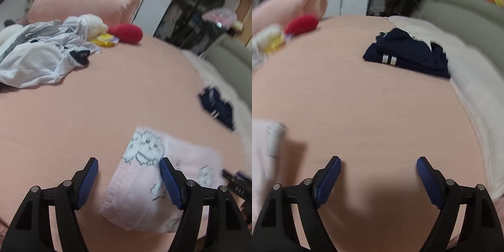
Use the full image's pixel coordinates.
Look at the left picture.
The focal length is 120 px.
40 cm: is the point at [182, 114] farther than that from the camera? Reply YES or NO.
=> NO.
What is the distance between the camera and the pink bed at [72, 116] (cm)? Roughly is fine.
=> 18
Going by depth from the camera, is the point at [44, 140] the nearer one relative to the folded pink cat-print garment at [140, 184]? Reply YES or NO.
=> NO.
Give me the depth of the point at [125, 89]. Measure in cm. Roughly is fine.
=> 26
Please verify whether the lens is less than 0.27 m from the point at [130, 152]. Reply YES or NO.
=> YES.
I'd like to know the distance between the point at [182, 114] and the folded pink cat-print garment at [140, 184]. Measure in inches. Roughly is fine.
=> 9
